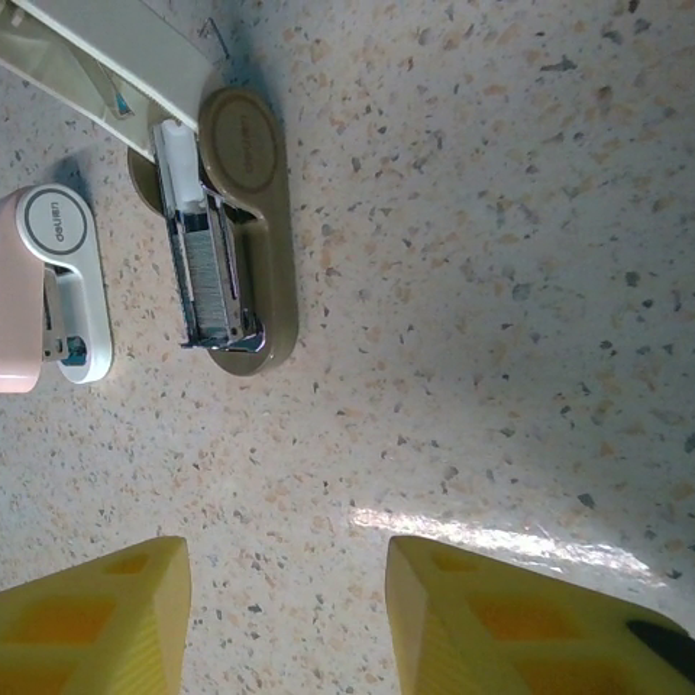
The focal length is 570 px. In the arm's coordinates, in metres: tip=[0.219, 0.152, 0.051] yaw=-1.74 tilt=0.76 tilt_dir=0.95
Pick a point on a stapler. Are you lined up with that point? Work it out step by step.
Stapler: pixel (233, 246)
Spot straight below the gripper: (414, 484)
Gap right in the picture: about -0.038 m
Gap up in the picture: about 0.053 m
Picture right, in the arm's axes = (cos(yaw), sin(yaw)) = (cos(-1.74), sin(-1.74)) = (-0.168, -0.986)
Picture up, in the arm's axes = (-sin(yaw), cos(yaw)) = (0.986, -0.168)
Move = gap right * picture right + gap up * picture up = -0.038 * (-0.168, -0.986) + 0.053 * (0.986, -0.168) = (0.059, 0.029) m
Target = tip + move = (0.219, 0.152) + (0.059, 0.029) = (0.278, 0.181) m
Length of the move = sqrt(0.059^2 + 0.029^2) = 0.066 m
Lined up (within 0.02 m)? 0.066 >= 0.02, so no
